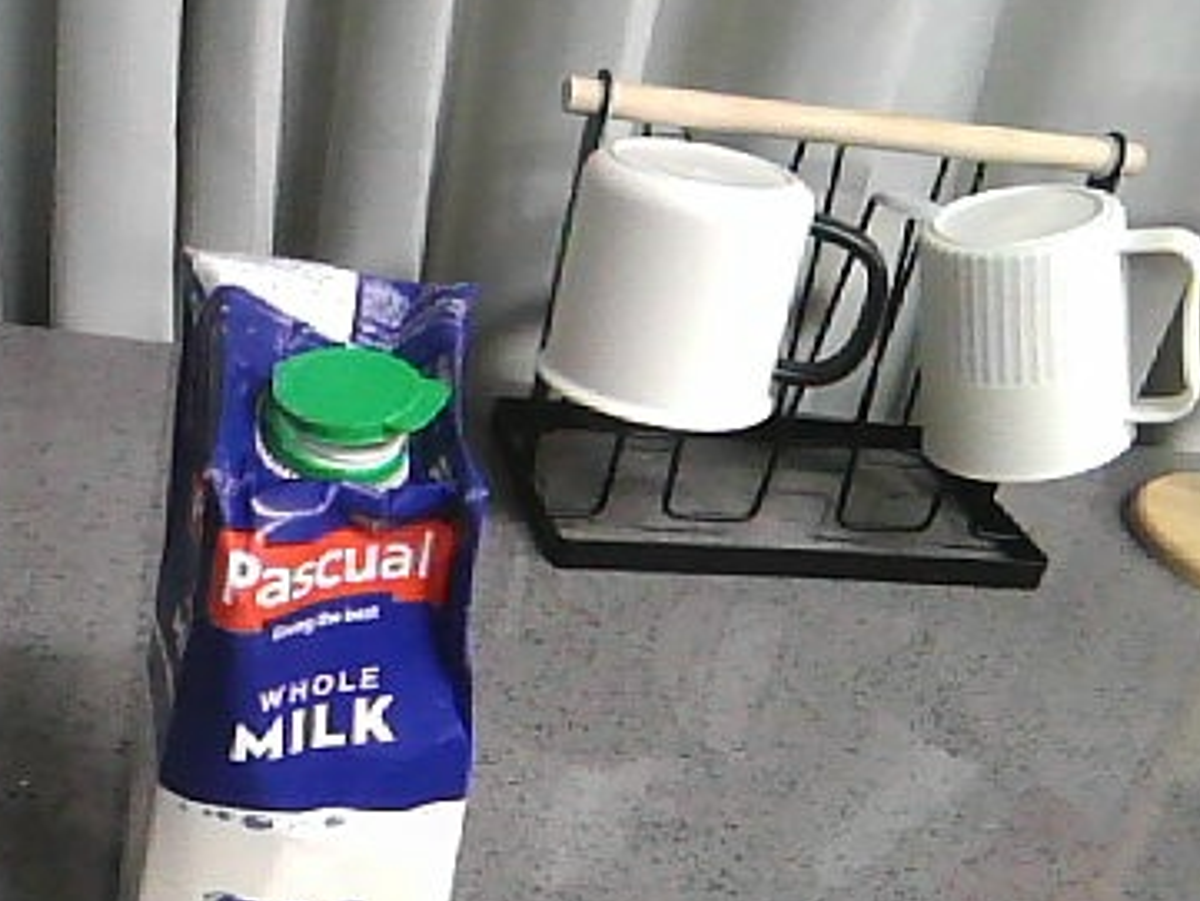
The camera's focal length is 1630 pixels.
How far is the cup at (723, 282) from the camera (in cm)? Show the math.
Actual size ≈ 10.5 cm
Edges: (690, 431), (752, 158)
Size in the image = √((752 - 690)² + (431 - 158)²) = 280 px
Depth = focal length × actual size / size in the image = 1630 × 10.5 / 280 = 61.1 cm
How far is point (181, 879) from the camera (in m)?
0.35
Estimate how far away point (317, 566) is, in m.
0.32
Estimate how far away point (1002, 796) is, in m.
0.58
